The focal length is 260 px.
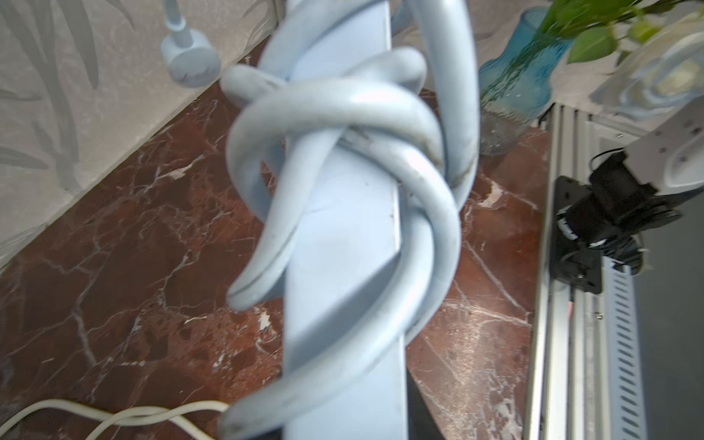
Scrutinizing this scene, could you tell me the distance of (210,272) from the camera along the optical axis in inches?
14.49

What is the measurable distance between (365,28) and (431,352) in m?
0.360

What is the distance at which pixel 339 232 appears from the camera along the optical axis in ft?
0.203

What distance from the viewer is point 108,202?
1.343 ft

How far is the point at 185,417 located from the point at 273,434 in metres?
0.333

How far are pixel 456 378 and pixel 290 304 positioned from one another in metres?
0.348

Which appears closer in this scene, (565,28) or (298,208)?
(298,208)

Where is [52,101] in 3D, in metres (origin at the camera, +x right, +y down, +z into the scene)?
(-0.442, -0.164, 0.366)

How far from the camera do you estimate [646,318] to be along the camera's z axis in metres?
0.378

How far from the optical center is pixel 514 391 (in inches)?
12.84

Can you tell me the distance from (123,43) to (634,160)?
763mm

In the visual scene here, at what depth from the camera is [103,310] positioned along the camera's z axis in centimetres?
33.5

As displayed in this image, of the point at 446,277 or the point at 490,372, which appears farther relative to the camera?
the point at 490,372

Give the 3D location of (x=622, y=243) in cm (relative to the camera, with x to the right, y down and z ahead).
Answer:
(42.9, 3.5, 41.5)

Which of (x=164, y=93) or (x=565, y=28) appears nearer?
(x=565, y=28)

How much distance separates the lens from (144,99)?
1.574 feet

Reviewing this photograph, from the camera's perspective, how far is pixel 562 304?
0.381 meters

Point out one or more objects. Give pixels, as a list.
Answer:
- plug (189, 57)
